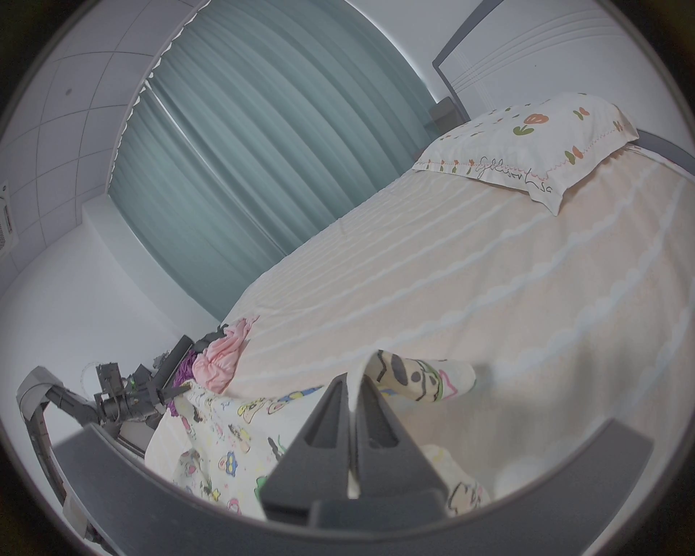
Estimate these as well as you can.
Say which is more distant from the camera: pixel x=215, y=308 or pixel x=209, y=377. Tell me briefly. Pixel x=215, y=308, by depth.
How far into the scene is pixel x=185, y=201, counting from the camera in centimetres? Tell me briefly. 138.9 cm, roughly.
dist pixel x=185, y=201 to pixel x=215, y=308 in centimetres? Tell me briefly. Roughly 138.2 cm.
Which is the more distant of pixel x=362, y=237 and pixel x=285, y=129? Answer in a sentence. Pixel x=285, y=129 is the farther one.
